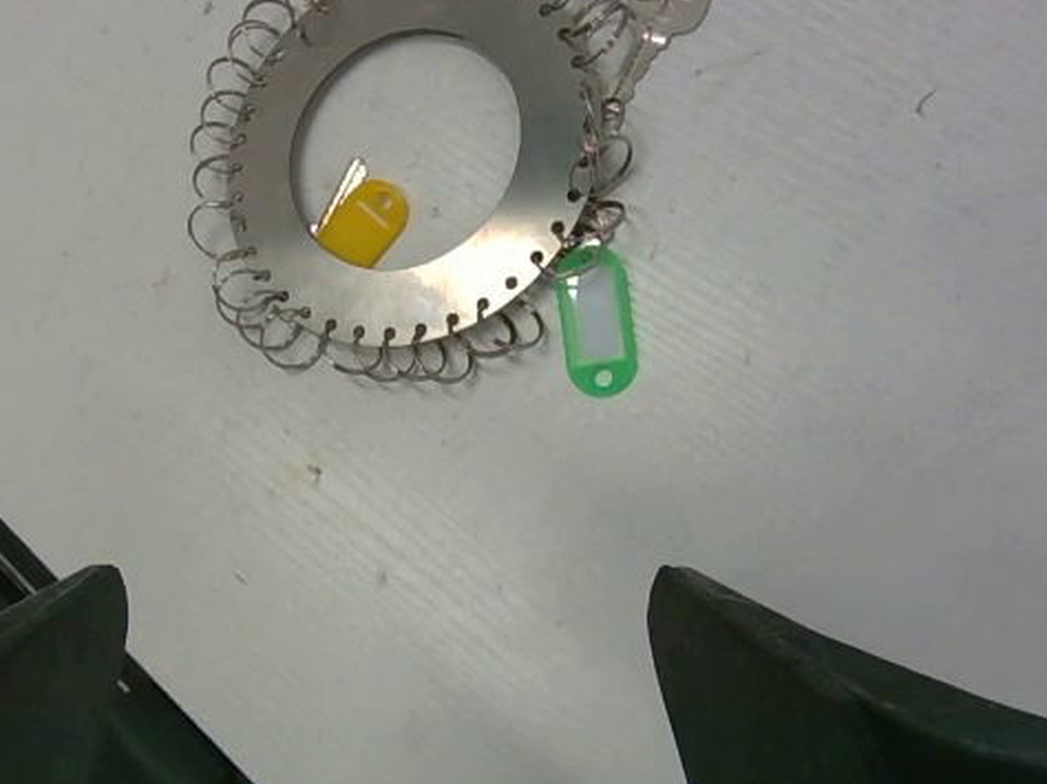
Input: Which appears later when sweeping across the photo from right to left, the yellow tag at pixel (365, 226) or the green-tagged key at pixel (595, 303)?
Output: the yellow tag
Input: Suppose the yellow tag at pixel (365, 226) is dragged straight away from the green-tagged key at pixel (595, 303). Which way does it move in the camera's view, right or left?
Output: left
